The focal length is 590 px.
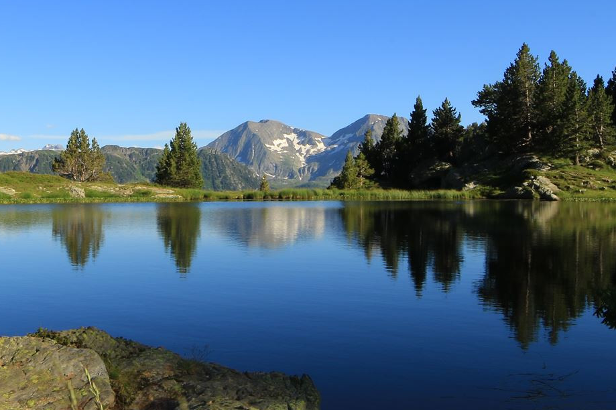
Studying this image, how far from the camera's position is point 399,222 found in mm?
71251

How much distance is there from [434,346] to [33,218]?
62208mm

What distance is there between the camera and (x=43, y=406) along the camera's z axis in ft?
36.2

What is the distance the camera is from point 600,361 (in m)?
20.3

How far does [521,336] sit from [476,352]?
9.98 ft

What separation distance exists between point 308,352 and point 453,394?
4.75 meters

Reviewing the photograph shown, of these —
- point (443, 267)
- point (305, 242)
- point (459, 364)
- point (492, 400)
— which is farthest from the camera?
point (305, 242)

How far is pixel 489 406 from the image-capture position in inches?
621

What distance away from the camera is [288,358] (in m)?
18.7

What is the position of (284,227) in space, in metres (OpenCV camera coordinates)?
(-2.93, 2.40, 65.91)

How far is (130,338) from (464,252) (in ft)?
99.2

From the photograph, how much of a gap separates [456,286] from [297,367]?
1604cm

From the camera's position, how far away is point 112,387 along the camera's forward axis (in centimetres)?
1202

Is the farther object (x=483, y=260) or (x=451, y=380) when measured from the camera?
(x=483, y=260)

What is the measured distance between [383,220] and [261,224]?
625 inches

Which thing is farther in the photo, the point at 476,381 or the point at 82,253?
the point at 82,253

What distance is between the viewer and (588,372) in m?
19.1

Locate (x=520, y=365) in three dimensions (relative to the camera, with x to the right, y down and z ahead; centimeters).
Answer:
(596, 463, 1936)

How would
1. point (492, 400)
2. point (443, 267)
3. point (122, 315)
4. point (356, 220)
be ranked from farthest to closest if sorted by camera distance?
1. point (356, 220)
2. point (443, 267)
3. point (122, 315)
4. point (492, 400)

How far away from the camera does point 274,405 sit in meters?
10.9

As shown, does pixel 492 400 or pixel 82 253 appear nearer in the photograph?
pixel 492 400

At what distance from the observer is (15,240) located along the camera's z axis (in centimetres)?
4624

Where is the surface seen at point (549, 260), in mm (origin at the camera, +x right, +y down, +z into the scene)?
(14743, 3348, 41779)
